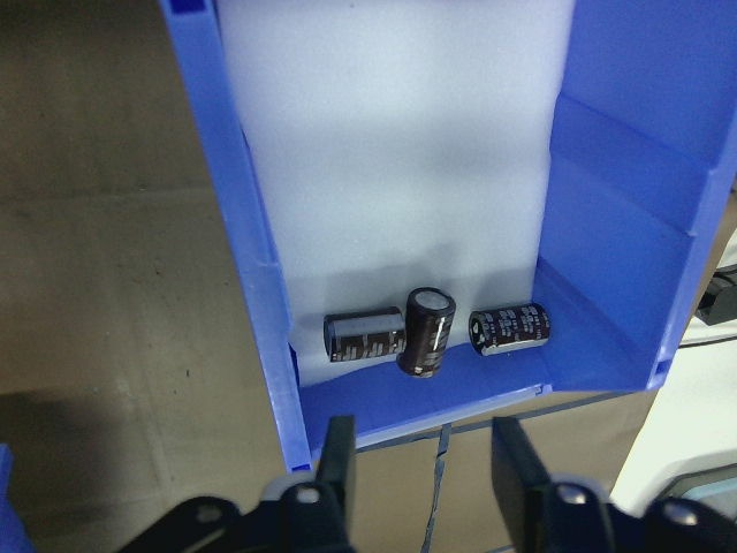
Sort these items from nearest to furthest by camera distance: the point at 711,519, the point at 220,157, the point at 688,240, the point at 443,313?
the point at 711,519, the point at 220,157, the point at 688,240, the point at 443,313

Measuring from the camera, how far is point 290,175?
29.2 centimetres

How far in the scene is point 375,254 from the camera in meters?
0.339

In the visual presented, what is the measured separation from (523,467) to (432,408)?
0.249 m

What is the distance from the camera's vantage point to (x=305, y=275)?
33.3 cm

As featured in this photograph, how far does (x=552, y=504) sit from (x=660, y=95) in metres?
0.209

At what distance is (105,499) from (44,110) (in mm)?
287

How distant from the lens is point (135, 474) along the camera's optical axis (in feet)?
1.278

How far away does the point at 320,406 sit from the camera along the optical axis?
14.56 inches

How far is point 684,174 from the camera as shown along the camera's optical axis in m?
0.237

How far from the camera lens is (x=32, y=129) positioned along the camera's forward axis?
252mm

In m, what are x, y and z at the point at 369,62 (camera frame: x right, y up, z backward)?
(-0.002, 0.110, -0.273)

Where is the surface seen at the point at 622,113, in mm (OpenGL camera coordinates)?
(125, 82, -268)

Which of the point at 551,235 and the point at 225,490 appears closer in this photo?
the point at 551,235

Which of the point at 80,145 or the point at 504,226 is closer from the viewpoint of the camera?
the point at 80,145

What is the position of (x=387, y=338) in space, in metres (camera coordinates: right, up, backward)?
(0.009, -0.040, -0.346)

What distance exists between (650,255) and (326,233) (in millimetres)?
176

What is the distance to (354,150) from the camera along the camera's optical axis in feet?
0.974

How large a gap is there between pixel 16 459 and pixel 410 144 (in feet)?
1.074

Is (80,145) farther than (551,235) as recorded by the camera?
No

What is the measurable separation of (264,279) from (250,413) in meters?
0.222

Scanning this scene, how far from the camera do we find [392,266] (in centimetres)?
34.9

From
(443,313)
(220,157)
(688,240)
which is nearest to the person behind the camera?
(220,157)
